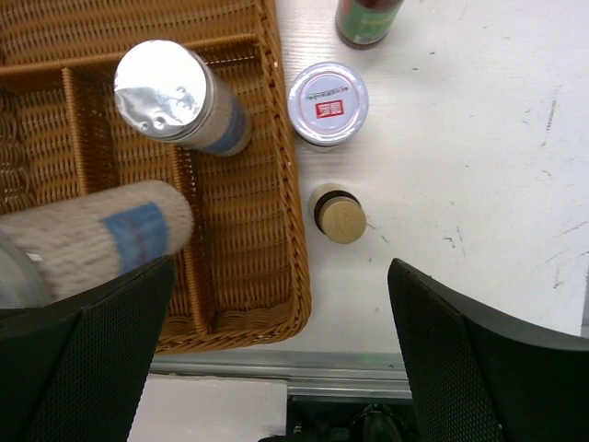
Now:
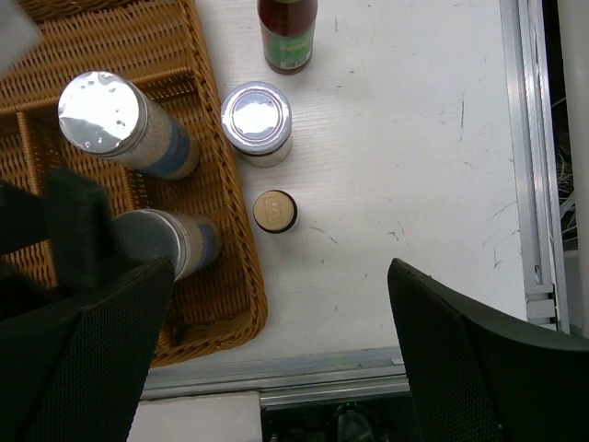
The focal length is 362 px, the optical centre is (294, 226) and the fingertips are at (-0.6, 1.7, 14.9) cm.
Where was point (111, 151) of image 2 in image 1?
[171, 136]
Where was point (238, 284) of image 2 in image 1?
[279, 274]
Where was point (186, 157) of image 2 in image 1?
[240, 137]
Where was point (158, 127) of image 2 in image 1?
[220, 107]
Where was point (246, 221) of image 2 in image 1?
[298, 212]
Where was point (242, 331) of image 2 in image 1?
[282, 327]
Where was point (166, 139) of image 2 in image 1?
[225, 120]
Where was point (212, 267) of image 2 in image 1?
[253, 252]
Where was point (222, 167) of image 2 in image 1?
[279, 152]
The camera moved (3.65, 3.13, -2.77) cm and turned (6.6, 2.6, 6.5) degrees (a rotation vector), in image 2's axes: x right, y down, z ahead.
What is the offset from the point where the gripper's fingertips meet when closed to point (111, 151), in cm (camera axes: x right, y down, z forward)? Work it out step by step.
Same point in image 1: (171, 136)
Lens distortion: small
Without the rotation = (171, 136) rotated by (-6.6, -2.6, -6.5) degrees = (148, 193)
Shift in y = 193 - 151 = 42 px
Pixels from centre = 193 - 226 = -33 px
Depth = (focal length * move down - pixels from centre * move ahead) / shift = (362 * 3.13 - (-33) * (-2.77)) / 42 = (1133.06 - 91.41) / 42 = 1041.65 / 42 = 24.8 cm
Right of the camera ~ -12.7 cm
Down from the camera ~ -5.2 cm
Offset = (right, down, depth) - fingertips = (-12.7, -5.2, 24.8) - (-0.6, 1.7, 14.9) = (-12.1, -6.9, 9.9) cm
Would closing now pinch that exact spot? no
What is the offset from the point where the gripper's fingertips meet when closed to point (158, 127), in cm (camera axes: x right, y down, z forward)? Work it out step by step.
Same point in image 1: (220, 107)
Lens distortion: small
Without the rotation = (220, 107) rotated by (-6.6, -2.6, -6.5) degrees = (195, 160)
Shift in x = 195 - 158 = 37 px
Pixels from centre = 195 - 294 = -99 px
Depth = (focal length * move right - pixels from centre * move ahead) / shift = (362 * 3.65 - (-99) * (-2.77)) / 37 = (1321.3 - 274.23) / 37 = 1047.07 / 37 = 28.3 cm
Right of the camera = (x - centre x) * depth / focal length = (158 - 294) * 28.3 / 362 = -10.6 cm
Down from the camera = (y - centre y) * depth / focal length = (127 - 226) * 28.3 / 362 = -7.7 cm
Offset = (right, down, depth) - fingertips = (-10.6, -7.7, 28.3) - (-0.6, 1.7, 14.9) = (-10.0, -9.4, 13.4) cm
Would closing now pinch that exact spot? no
